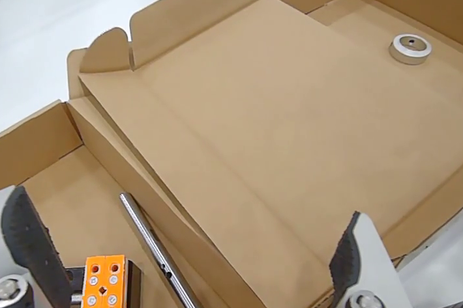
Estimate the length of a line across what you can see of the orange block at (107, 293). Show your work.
True size ≈ 3.3 cm
Edges: (83, 293), (126, 293)
Size in the image = 126 - 83 = 43 px
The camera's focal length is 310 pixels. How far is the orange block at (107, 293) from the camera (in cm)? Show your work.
Depth = focal length · true size / size in the image = 310 · 3.3 / 43 = 23.8 cm
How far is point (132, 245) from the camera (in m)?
0.308
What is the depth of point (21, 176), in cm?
34.4
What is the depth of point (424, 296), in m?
0.262
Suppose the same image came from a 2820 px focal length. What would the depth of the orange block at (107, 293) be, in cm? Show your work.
Depth = focal length · true size / size in the image = 2820 · 3.3 / 43 = 216.4 cm
